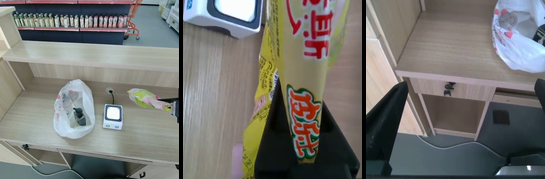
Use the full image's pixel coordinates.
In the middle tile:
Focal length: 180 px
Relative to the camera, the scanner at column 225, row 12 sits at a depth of 271 mm.
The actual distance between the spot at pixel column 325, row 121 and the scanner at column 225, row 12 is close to 250 mm.
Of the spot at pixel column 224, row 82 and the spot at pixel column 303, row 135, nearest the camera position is the spot at pixel column 303, row 135.
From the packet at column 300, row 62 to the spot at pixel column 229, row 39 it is 317 mm.
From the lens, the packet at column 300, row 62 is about 49 mm away.
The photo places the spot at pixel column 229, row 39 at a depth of 340 mm.
